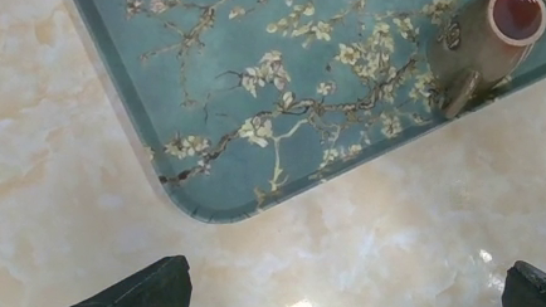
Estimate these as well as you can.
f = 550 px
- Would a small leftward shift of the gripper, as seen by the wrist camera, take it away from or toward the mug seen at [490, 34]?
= away from
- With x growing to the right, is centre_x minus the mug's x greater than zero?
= no
